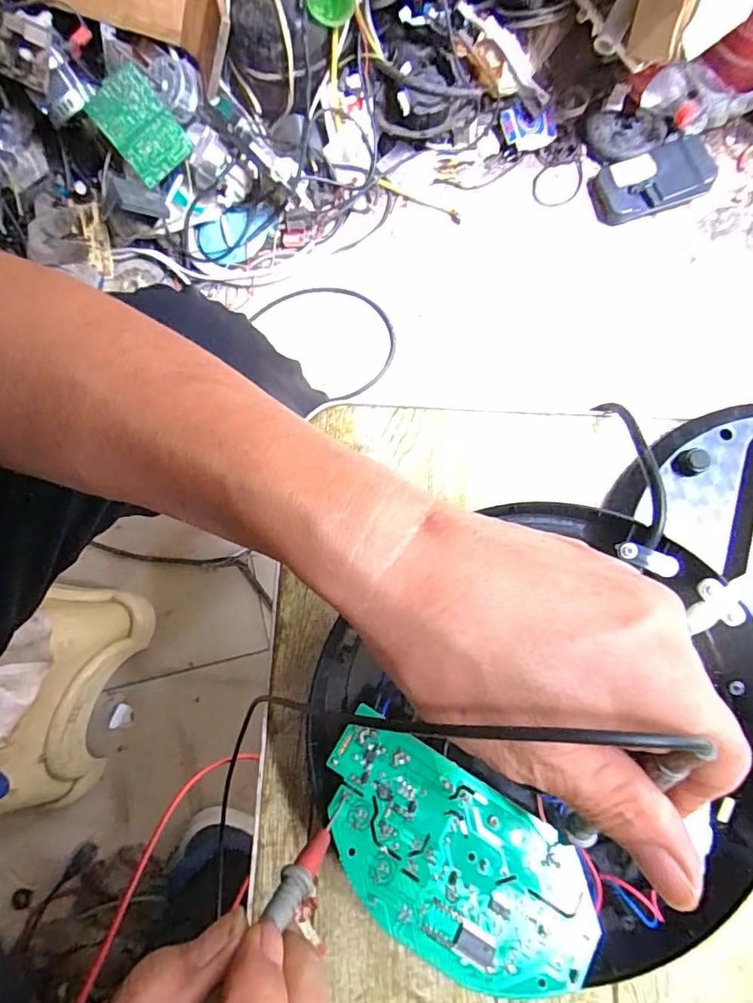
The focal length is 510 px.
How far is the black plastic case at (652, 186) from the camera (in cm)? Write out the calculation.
Opposite edges: (592, 207), (713, 158)
Physical span ≈ 21.2 cm
Span in pixels = √((713 - 592)² + (207 - 158)²) = 131 px
Distance from the camera = focal length × physical span / span in pixels = 510 × 21.2 / 131 = 82.5 cm
